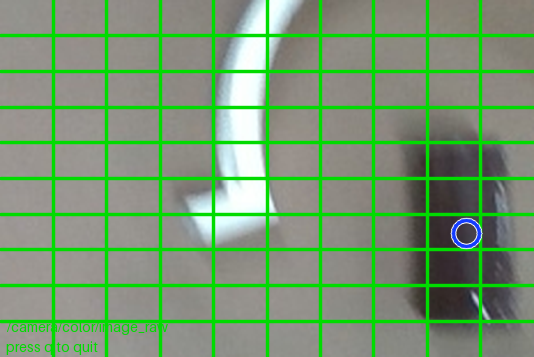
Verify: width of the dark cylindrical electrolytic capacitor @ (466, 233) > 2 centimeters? yep
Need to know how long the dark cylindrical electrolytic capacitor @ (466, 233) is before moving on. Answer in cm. approximately 6.4 centimeters
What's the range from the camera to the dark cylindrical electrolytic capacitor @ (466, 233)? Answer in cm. approximately 29.3 centimeters
